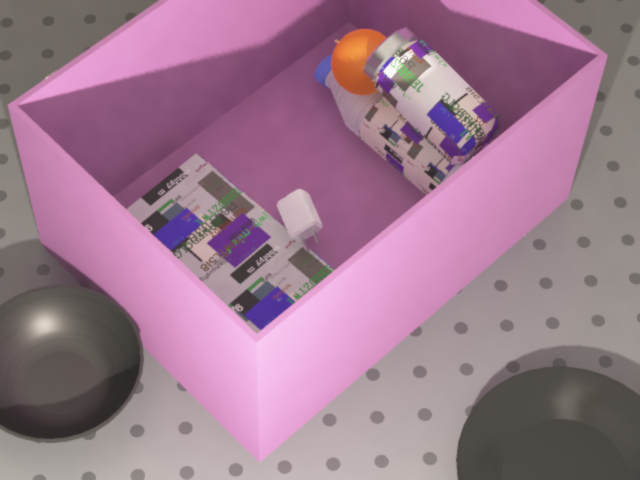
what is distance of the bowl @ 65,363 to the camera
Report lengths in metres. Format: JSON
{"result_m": 1.44}
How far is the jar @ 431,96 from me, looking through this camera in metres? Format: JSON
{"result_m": 1.42}
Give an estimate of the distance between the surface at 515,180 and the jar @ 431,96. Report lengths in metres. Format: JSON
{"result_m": 0.10}
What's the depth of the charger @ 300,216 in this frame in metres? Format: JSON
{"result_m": 1.47}
